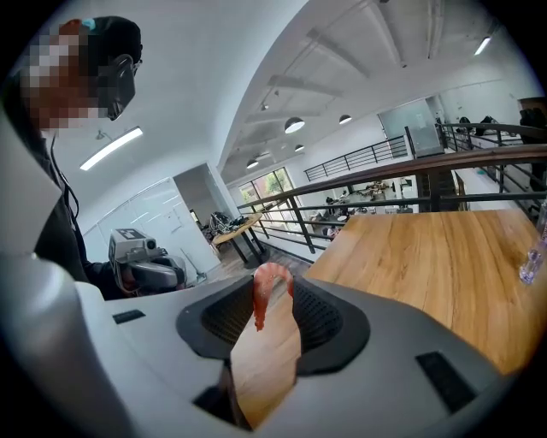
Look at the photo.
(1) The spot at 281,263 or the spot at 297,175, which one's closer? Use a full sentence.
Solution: Between the spot at 281,263 and the spot at 297,175, the nearer to the camera turns out to be the spot at 281,263.
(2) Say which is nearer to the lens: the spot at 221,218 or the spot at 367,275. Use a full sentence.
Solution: Between the spot at 221,218 and the spot at 367,275, the one closer to the camera is the spot at 367,275.
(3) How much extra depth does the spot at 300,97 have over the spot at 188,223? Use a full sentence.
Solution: Depth-wise, the spot at 300,97 exceeds the spot at 188,223 by 0.64 metres.
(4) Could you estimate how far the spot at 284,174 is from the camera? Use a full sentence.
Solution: The estimated depth of the spot at 284,174 from the camera is 7.25 metres.
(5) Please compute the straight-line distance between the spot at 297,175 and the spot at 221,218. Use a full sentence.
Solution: Taking depth into account, the spot at 297,175 and the spot at 221,218 are 6.13 metres apart.
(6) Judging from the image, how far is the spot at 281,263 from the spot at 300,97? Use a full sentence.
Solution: The distance separating the spot at 281,263 and the spot at 300,97 is roughly 4.52 metres.
